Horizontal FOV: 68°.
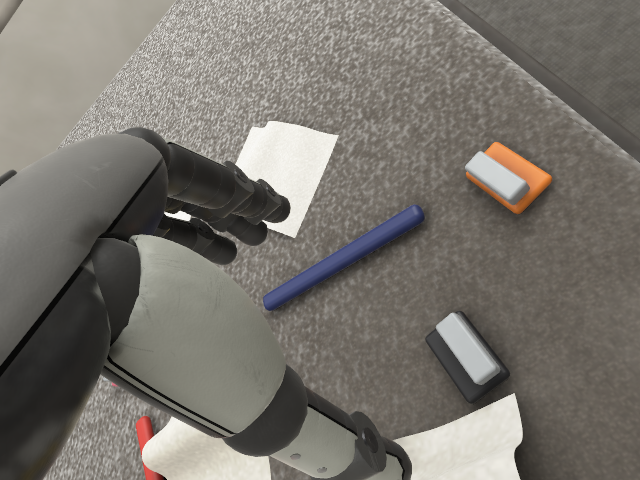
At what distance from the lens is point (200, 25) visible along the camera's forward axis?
23.59 inches

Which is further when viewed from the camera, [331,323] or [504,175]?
[331,323]

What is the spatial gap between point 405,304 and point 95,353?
0.816 feet

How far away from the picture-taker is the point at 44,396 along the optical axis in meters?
0.056

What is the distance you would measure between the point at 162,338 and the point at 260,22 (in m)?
0.508

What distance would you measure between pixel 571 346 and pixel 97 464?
41.0cm

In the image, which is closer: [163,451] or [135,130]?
[135,130]

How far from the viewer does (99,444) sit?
0.439m

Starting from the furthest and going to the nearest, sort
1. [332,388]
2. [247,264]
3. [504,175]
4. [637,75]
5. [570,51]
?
[570,51] > [637,75] > [247,264] > [332,388] > [504,175]

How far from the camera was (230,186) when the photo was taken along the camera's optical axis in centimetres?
14.2

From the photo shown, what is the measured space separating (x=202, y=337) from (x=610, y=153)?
10.14 inches

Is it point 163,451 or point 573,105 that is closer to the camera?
point 573,105

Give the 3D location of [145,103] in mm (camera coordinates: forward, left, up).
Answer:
(621, 228, 178)

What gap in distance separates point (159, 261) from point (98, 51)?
2272mm

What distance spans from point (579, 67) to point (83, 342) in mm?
1247

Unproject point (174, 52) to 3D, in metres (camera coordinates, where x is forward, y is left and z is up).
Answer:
(0.619, 0.189, 0.244)

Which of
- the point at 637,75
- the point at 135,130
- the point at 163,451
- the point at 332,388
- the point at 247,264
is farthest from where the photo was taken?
the point at 637,75

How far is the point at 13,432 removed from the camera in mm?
52

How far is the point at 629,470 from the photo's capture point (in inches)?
8.10

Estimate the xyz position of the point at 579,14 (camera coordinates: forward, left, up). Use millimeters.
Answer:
(1113, -607, 528)

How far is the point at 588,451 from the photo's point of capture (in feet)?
0.711

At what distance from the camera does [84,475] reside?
438mm

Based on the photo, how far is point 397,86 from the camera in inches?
14.26
